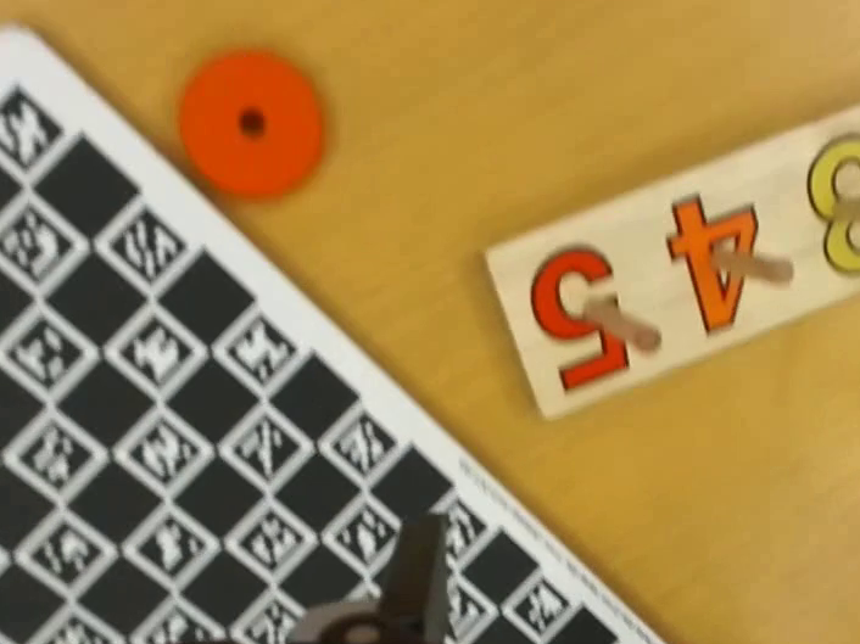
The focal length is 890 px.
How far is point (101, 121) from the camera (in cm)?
23.2
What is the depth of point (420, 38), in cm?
24.6
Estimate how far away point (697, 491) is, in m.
0.303
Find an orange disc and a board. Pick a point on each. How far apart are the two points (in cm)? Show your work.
Orange disc: pixel (249, 102), depth ≈ 23.4 cm
Board: pixel (621, 255), depth ≈ 26.3 cm
Gap across the image ≈ 10.7 cm
Depth gap = 26.3 - 23.4 = 2.9 cm
Straight-line distance = √(gap across the image² + depth gap²) = √(10.7² + 2.9²) = 11.1 cm
